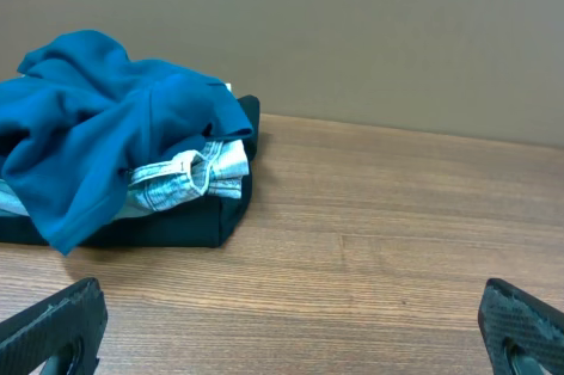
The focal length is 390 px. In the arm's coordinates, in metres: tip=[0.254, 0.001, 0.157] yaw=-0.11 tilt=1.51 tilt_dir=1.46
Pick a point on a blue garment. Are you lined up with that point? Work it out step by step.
Blue garment: pixel (54, 129)
Going straight down, the gripper lands: below the picture
Error right in the picture ≈ -0.172 m
Error up in the picture ≈ 0.192 m
Picture right, in the arm's axes = (cos(yaw), sin(yaw)) = (cos(-0.11), sin(-0.11)) = (0.994, -0.110)
Picture up, in the arm's axes = (-sin(yaw), cos(yaw)) = (0.110, 0.994)
Move = error right × picture right + error up × picture up = -0.172 × (0.994, -0.110) + 0.192 × (0.110, 0.994) = (-0.150, 0.210) m
Target = tip + move = (0.254, 0.001) + (-0.150, 0.210) = (0.104, 0.211) m
Distance to move = √((-0.150)² + 0.210²) = 0.258 m
Lined up (within 0.02 m)? 0.258 ≥ 0.02, so no
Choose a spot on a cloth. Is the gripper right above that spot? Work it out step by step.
Cloth: pixel (197, 225)
Going straight down, the gripper lands: below the picture
Error right in the picture ≈ -0.065 m
Error up in the picture ≈ 0.198 m
Picture right, in the arm's axes = (cos(yaw), sin(yaw)) = (cos(-0.11), sin(-0.11)) = (0.994, -0.110)
Picture up, in the arm's axes = (-sin(yaw), cos(yaw)) = (0.110, 0.994)
Move = error right × picture right + error up × picture up = -0.065 × (0.994, -0.110) + 0.198 × (0.110, 0.994) = (-0.043, 0.204) m
Target = tip + move = (0.254, 0.001) + (-0.043, 0.204) = (0.211, 0.205) m
Distance to move = √((-0.043)² + 0.204²) = 0.208 m
Lined up (within 0.02 m)? 0.208 ≥ 0.02, so no
